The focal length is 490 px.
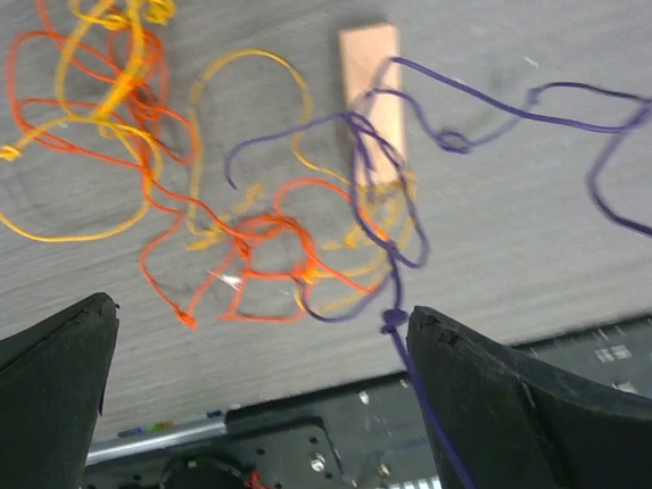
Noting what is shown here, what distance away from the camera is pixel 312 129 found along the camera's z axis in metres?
0.256

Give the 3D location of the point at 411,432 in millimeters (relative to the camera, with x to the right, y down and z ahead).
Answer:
(61, 136, 362)

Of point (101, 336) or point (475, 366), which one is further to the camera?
point (101, 336)

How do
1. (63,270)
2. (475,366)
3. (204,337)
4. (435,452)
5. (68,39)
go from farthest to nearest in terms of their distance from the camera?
(204,337)
(63,270)
(68,39)
(435,452)
(475,366)

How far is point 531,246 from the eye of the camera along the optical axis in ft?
0.980

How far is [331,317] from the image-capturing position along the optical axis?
0.314m

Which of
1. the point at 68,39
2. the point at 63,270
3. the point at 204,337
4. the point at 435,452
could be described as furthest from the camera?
the point at 204,337

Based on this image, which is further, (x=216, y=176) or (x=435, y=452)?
(x=216, y=176)

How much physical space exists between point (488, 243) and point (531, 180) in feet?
0.138

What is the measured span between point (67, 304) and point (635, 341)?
0.364 meters

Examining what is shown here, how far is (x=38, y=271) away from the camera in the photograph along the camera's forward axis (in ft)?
0.927

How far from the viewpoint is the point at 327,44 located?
23.8 centimetres

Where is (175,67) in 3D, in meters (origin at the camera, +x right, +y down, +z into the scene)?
(-0.074, -0.087, 0.236)

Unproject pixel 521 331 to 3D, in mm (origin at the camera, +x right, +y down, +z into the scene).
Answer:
(124, 56, 328)

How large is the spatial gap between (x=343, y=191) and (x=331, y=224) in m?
0.021

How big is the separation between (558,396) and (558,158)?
8.87 inches

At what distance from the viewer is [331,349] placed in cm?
32.6

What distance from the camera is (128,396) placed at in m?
0.334

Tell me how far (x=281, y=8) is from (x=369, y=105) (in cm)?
6.1

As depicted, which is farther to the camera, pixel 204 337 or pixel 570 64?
pixel 204 337

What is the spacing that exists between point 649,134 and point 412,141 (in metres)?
0.122

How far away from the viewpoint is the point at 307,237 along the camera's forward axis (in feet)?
0.936

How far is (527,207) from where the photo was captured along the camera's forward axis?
0.941 ft
